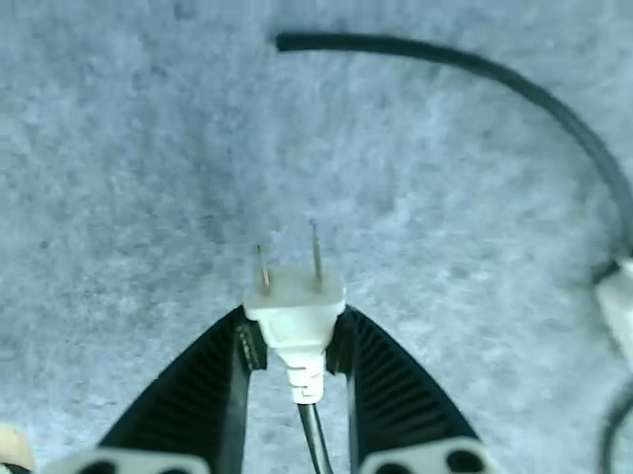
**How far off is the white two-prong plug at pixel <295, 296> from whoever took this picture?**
11.0 cm.

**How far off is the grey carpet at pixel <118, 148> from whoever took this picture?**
12.4 cm.

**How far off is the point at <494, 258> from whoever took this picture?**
14.1 cm.

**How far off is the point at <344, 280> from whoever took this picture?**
14.4 cm.

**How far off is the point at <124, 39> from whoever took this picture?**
11.2 cm.

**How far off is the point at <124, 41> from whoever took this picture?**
11.3 cm.

